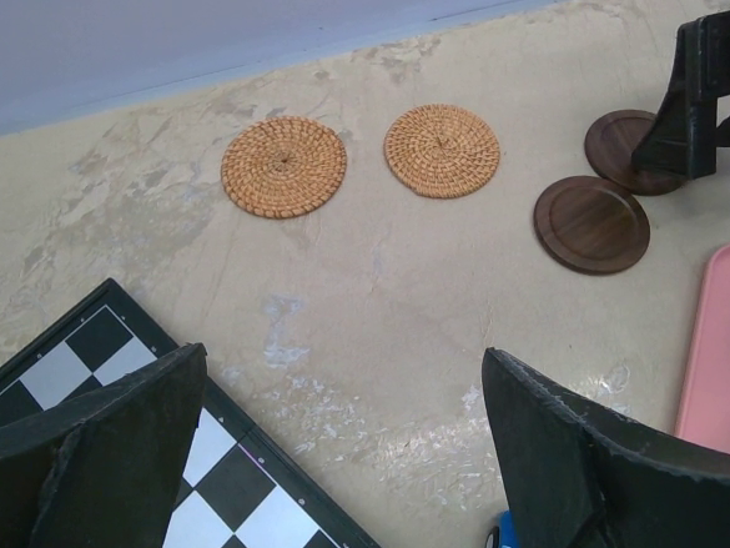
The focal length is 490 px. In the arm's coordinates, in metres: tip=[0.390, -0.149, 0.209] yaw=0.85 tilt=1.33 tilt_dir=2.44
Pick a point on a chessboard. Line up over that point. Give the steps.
Chessboard: at (252, 517)
Spot straight below the gripper: (369, 455)
Offset right in the picture ≈ -0.068 m
Offset up in the picture ≈ -0.037 m
Picture right, in the arm's axes = (cos(yaw), sin(yaw)) = (cos(0.85), sin(0.85)) = (0.660, 0.751)
Picture up, in the arm's axes = (-sin(yaw), cos(yaw)) = (-0.751, 0.660)
Move = offset right × picture right + offset up × picture up = -0.068 × (0.660, 0.751) + (-0.037) × (-0.751, 0.660) = (-0.017, -0.075) m
Target = tip + move = (0.390, -0.149) + (-0.017, -0.075) = (0.373, -0.224) m
Length of the move = √((-0.017)² + (-0.075)²) = 0.077 m
Lined up to begin with (within 0.02 m)? 0.077 ≥ 0.02, so no
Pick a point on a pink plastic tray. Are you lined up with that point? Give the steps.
Pink plastic tray: at (720, 401)
Spot straight below the gripper: (369, 455)
Offset right in the picture ≈ 0.237 m
Offset up in the picture ≈ 0.031 m
Picture right, in the arm's axes = (cos(yaw), sin(yaw)) = (cos(0.85), sin(0.85)) = (0.660, 0.751)
Picture up, in the arm's axes = (-sin(yaw), cos(yaw)) = (-0.751, 0.660)
Move = offset right × picture right + offset up × picture up = 0.237 × (0.660, 0.751) + 0.031 × (-0.751, 0.660) = (0.133, 0.198) m
Target = tip + move = (0.390, -0.149) + (0.133, 0.198) = (0.523, 0.049) m
Length of the move = √(0.133² + 0.198²) = 0.239 m
Lined up (within 0.02 m)? 0.239 ≥ 0.02, so no
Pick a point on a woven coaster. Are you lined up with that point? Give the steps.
Woven coaster: at (282, 167)
Spot straight below the gripper: (369, 455)
Offset right in the picture ≈ -0.074 m
Offset up in the picture ≈ 0.231 m
Picture right, in the arm's axes = (cos(yaw), sin(yaw)) = (cos(0.85), sin(0.85)) = (0.660, 0.751)
Picture up, in the arm's axes = (-sin(yaw), cos(yaw)) = (-0.751, 0.660)
Move = offset right × picture right + offset up × picture up = -0.074 × (0.660, 0.751) + 0.231 × (-0.751, 0.660) = (-0.222, 0.097) m
Target = tip + move = (0.390, -0.149) + (-0.222, 0.097) = (0.168, -0.052) m
Length of the move = √((-0.222)² + 0.097²) = 0.242 m
Lined up (within 0.02 m)? 0.242 ≥ 0.02, so no
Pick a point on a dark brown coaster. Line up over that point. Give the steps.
Dark brown coaster: at (590, 224)
Spot straight below the gripper: (369, 455)
Offset right in the picture ≈ 0.175 m
Offset up in the picture ≈ 0.170 m
Picture right, in the arm's axes = (cos(yaw), sin(yaw)) = (cos(0.85), sin(0.85)) = (0.660, 0.751)
Picture up, in the arm's axes = (-sin(yaw), cos(yaw)) = (-0.751, 0.660)
Move = offset right × picture right + offset up × picture up = 0.175 × (0.660, 0.751) + 0.170 × (-0.751, 0.660) = (-0.012, 0.244) m
Target = tip + move = (0.390, -0.149) + (-0.012, 0.244) = (0.378, 0.095) m
Length of the move = √((-0.012)² + 0.244²) = 0.244 m
Lined up to begin with (within 0.02 m)? 0.244 ≥ 0.02, so no
